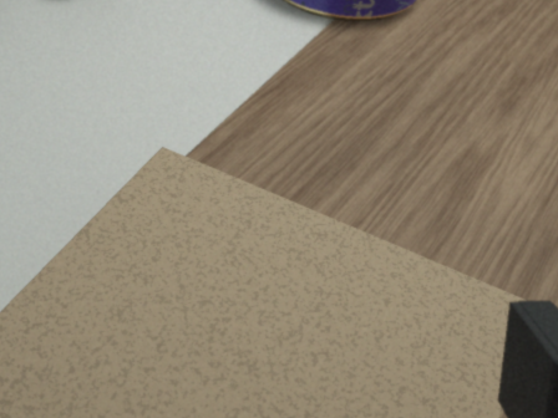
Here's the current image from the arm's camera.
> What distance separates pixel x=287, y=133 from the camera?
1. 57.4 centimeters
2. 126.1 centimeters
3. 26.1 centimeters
3
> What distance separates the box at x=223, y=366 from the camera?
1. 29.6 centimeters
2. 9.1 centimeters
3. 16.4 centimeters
3
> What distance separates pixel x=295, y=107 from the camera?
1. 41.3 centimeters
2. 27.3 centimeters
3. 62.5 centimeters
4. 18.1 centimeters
2
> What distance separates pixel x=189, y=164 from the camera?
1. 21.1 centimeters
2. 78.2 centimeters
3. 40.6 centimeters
1
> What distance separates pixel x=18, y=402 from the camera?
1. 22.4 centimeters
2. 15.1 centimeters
2
